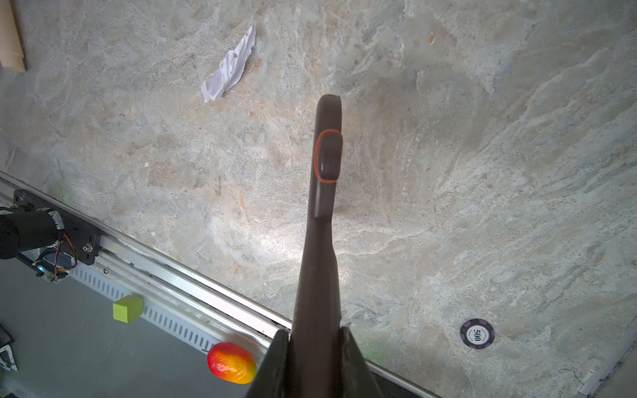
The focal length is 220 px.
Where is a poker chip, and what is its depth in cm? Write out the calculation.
Pixel: (476, 330)
Endpoints: (473, 318), (480, 348)
Size in the image = √((480 - 473)² + (348 - 318)²) = 31 px
True size ≈ 4.0 cm
Depth = focal length · true size / size in the image = 220 · 4.0 / 31 = 28.4 cm
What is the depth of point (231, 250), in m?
0.36
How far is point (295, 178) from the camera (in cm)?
32.4
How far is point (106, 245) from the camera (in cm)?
41.7
